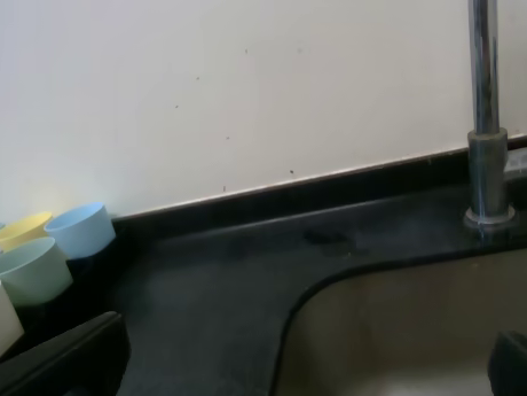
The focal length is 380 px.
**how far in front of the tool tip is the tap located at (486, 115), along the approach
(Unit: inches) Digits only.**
11.2

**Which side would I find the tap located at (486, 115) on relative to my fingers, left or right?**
right

